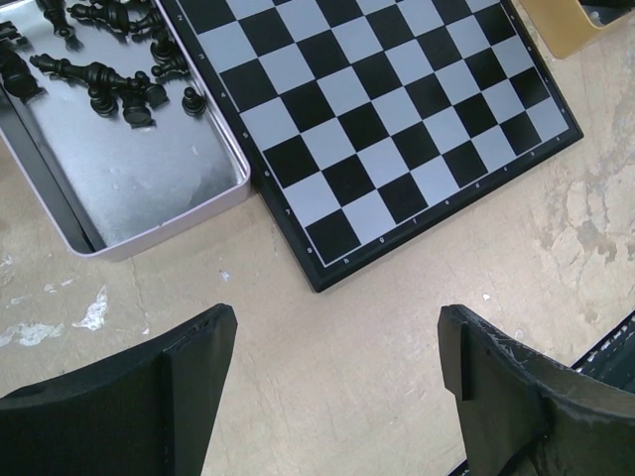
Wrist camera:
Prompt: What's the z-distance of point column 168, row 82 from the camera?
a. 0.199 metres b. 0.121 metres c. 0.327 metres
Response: c. 0.327 metres

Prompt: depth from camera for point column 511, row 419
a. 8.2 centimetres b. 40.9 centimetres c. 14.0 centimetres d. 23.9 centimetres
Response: a. 8.2 centimetres

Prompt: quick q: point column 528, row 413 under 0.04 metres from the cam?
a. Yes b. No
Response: b. No

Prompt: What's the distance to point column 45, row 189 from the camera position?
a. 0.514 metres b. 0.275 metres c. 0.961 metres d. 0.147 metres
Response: b. 0.275 metres

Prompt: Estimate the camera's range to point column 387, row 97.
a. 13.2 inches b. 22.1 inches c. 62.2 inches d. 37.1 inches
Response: a. 13.2 inches

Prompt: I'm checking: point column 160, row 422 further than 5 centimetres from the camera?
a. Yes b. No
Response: a. Yes

